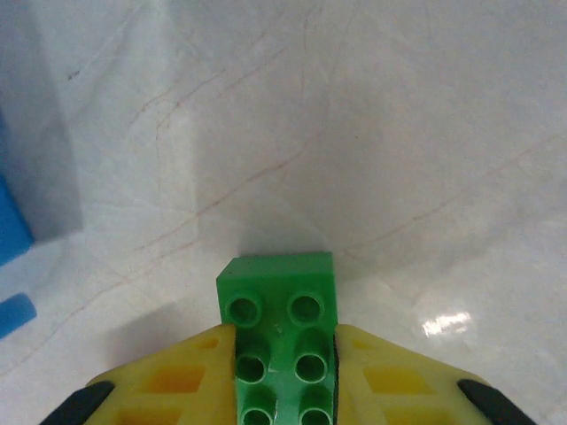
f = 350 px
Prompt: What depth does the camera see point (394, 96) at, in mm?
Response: The depth is 97 millimetres.

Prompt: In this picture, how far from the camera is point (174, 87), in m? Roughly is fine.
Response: 0.10 metres from the camera.

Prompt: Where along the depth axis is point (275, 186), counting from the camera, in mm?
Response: Point (275, 186) sits about 107 millimetres away.

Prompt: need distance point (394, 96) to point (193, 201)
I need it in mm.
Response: About 68 millimetres apart.

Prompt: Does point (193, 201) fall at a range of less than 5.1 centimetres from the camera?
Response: No.

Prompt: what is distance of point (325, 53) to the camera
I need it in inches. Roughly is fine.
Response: The depth is 4 inches.

